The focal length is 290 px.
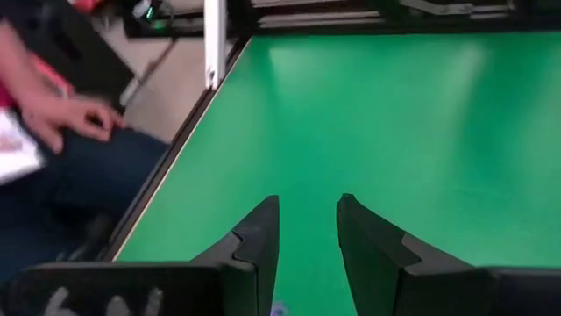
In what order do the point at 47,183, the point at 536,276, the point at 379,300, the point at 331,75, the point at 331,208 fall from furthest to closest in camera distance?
the point at 47,183
the point at 331,75
the point at 331,208
the point at 379,300
the point at 536,276

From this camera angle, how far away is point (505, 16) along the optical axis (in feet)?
0.99

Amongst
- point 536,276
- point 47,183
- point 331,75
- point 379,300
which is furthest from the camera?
point 47,183

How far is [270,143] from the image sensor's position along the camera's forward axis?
0.31 m

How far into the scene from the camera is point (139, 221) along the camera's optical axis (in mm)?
302

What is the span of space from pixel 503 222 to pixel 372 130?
0.424 ft

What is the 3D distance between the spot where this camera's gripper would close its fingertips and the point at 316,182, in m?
0.16

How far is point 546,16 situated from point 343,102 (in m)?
0.22

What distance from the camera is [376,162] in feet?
0.86

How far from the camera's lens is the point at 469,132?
0.836ft

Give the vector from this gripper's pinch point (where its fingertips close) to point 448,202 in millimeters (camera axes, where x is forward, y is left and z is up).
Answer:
(120, -124, -17)

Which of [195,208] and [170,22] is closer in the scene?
[195,208]

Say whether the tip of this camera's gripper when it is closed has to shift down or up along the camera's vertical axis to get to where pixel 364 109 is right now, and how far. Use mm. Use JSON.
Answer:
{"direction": "up", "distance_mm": 69}

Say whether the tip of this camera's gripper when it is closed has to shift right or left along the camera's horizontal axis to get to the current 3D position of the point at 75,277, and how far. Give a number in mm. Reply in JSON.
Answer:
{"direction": "left", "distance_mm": 36}

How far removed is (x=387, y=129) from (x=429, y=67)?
9.3 centimetres

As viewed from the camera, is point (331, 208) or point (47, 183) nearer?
point (331, 208)

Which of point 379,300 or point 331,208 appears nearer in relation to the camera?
point 379,300

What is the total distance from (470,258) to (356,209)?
0.553 ft

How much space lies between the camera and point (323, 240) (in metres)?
0.24

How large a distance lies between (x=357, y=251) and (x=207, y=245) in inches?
8.35

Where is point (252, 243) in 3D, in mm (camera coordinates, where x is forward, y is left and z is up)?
(68, 7, -20)

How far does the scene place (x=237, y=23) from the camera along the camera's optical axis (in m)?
0.41

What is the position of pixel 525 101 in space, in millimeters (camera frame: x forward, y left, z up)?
(255, -220, 51)

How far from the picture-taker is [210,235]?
0.884 feet

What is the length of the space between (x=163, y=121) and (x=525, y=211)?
1.362 ft

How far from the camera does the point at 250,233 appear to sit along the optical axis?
7.4 centimetres

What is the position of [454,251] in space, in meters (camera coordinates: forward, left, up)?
(0.209, -0.128, -0.069)
